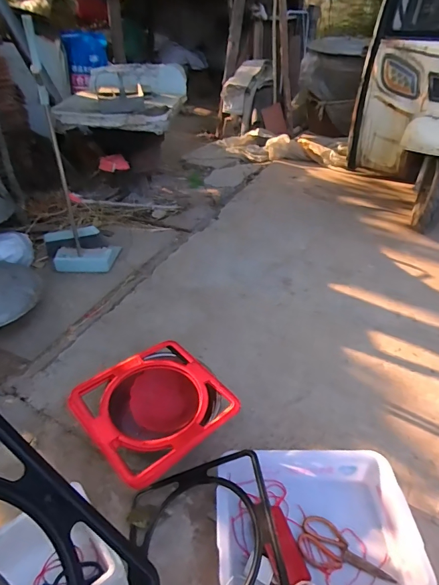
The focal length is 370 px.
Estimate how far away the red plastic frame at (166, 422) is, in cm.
98.7
